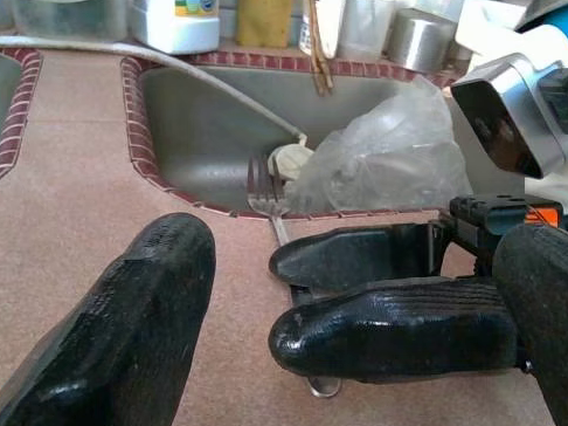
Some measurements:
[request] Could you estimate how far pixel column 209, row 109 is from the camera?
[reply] The depth is 20.8 in.
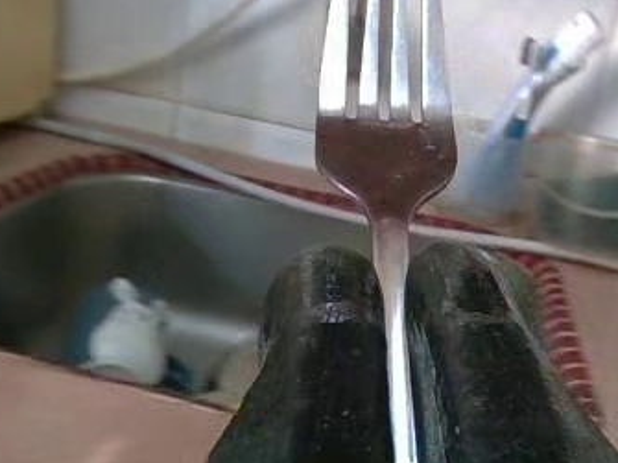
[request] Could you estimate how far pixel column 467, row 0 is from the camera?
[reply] The depth is 24.2 in.
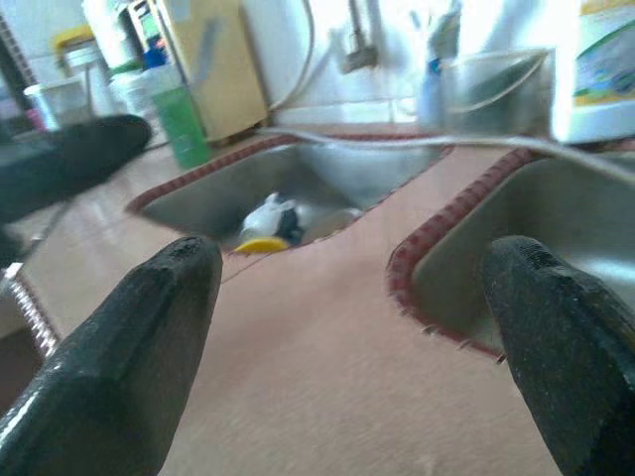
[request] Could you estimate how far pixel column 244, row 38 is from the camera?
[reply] The depth is 30.3 in.
